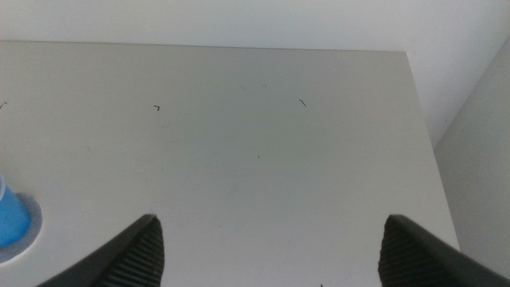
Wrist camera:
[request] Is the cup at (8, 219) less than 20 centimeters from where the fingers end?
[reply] no
